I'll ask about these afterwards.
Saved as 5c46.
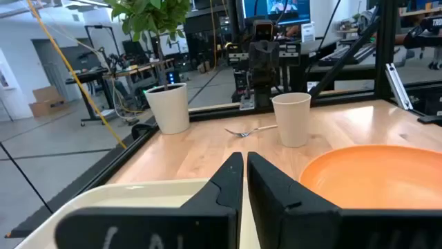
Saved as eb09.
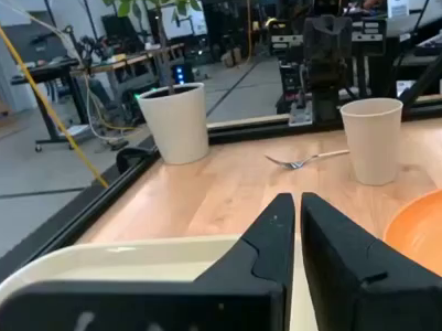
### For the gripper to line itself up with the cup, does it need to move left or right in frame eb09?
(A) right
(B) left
A

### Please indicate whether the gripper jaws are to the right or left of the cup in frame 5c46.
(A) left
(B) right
A

